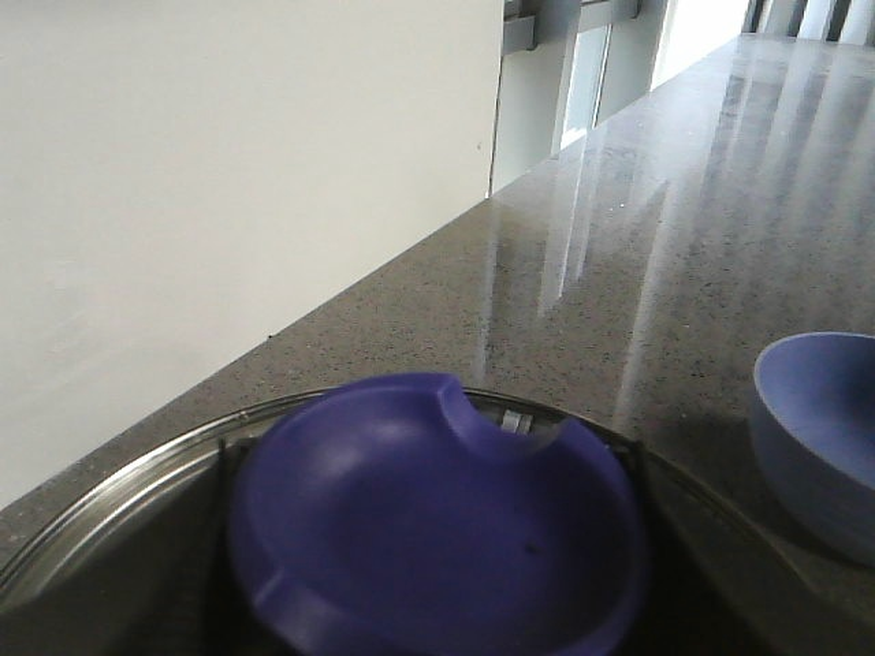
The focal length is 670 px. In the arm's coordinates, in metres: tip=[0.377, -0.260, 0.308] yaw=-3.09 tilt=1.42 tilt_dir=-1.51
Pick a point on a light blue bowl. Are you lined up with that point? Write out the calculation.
Light blue bowl: at (812, 402)
Spot straight below the gripper: (435, 492)
Offset right in the picture ≈ 0.218 m
Offset up in the picture ≈ 0.225 m
Picture right, in the arm's axes = (cos(yaw), sin(yaw)) = (cos(-3.09), sin(-3.09)) = (-0.999, -0.052)
Picture up, in the arm's axes = (-sin(yaw), cos(yaw)) = (0.052, -0.999)
Move = offset right × picture right + offset up × picture up = 0.218 × (-0.999, -0.052) + 0.225 × (0.052, -0.999) = (-0.206, -0.236) m
New position = tip + move = (0.377, -0.260) + (-0.206, -0.236) = (0.171, -0.496) m
Length of the move = √((-0.206)² + (-0.236)²) = 0.313 m
Lined up (within 0.02 m)? 0.313 ≥ 0.02, so no
